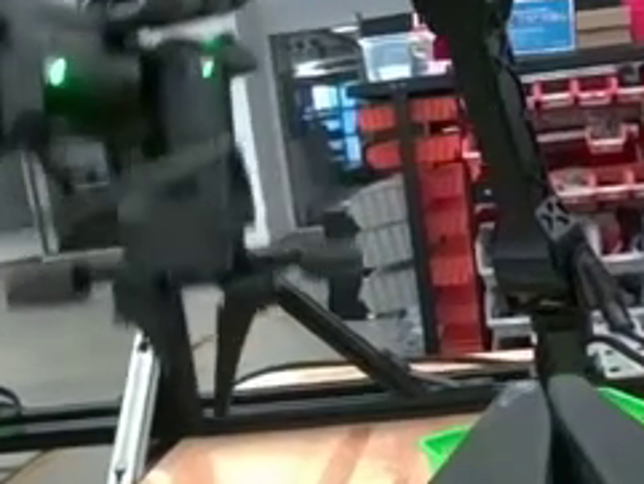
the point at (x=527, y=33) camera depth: 2.09 m
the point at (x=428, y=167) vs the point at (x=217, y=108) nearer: the point at (x=217, y=108)
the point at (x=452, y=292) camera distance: 2.52 m
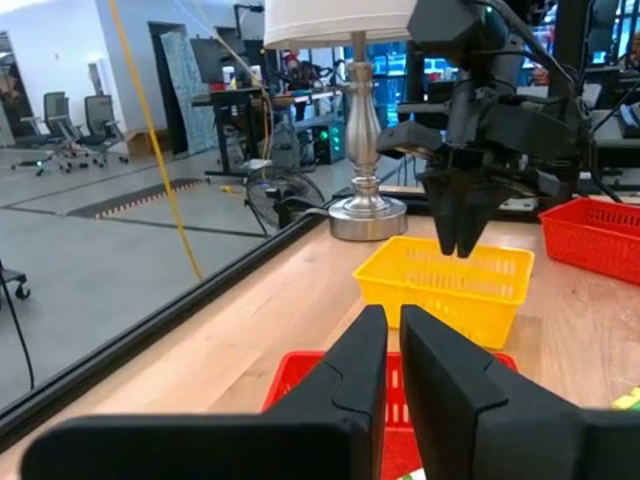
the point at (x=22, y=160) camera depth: 5.58 m
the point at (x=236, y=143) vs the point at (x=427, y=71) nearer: the point at (x=427, y=71)
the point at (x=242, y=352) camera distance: 0.42 m
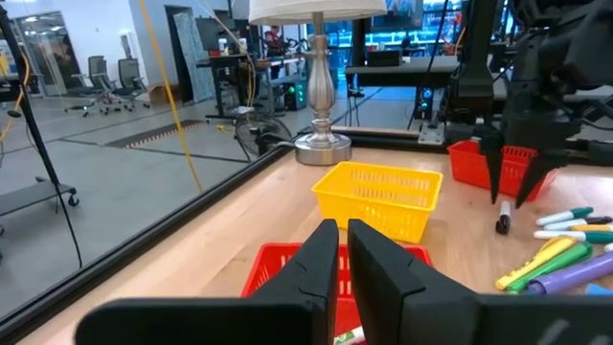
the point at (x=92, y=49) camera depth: 5.26 m
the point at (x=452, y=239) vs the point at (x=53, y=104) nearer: the point at (x=452, y=239)
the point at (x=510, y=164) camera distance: 0.48 m
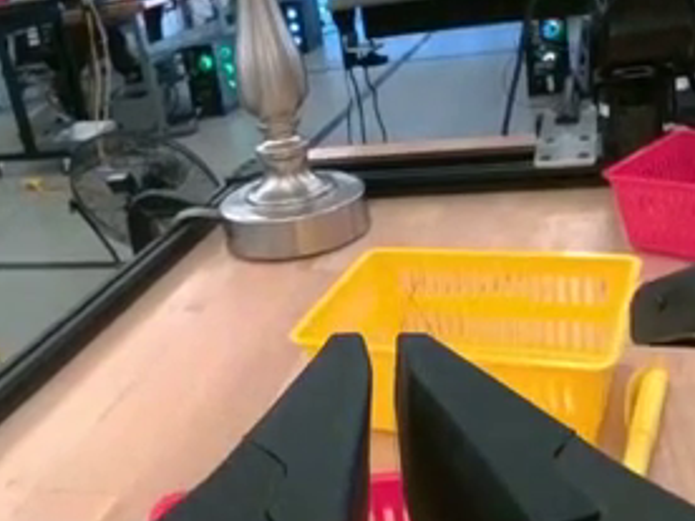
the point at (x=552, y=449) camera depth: 0.07 m
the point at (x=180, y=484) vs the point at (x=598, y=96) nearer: the point at (x=180, y=484)
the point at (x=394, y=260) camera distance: 0.51 m
